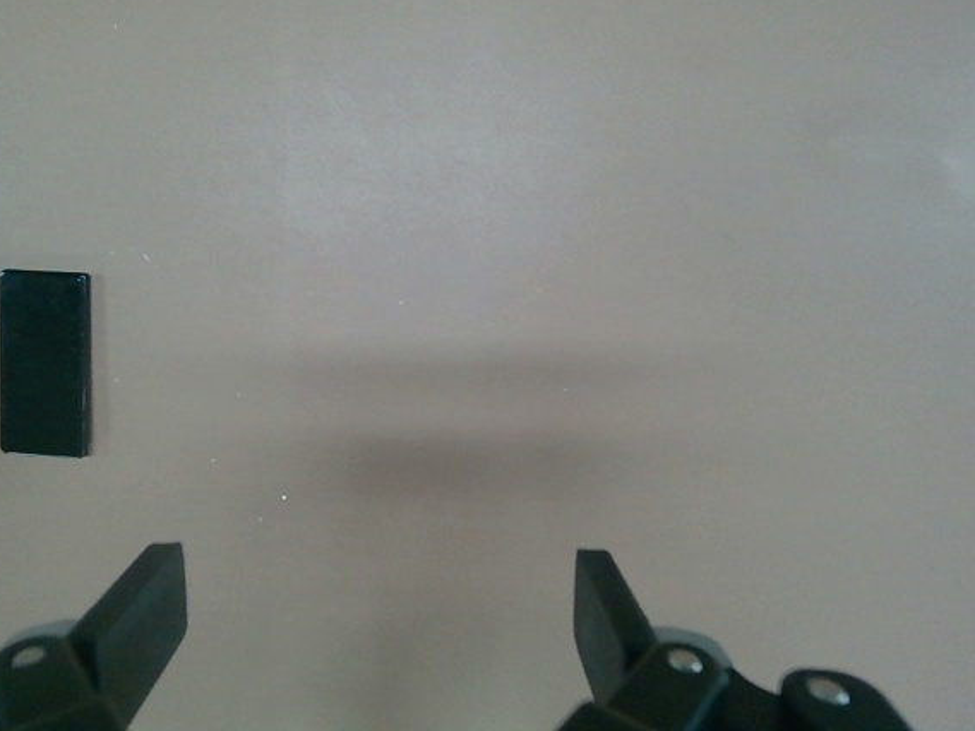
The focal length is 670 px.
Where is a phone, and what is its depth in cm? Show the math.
Pixel: (43, 360)
Edge pixels: (45, 271), (45, 454)
Apparent span = 454 - 271 = 183 px
Actual span ≈ 15.5 cm
Depth = focal length * actual span / apparent span = 670 * 15.5 / 183 = 56.7 cm
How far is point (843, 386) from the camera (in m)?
0.562
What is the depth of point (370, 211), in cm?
54.4
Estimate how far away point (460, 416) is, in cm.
56.5
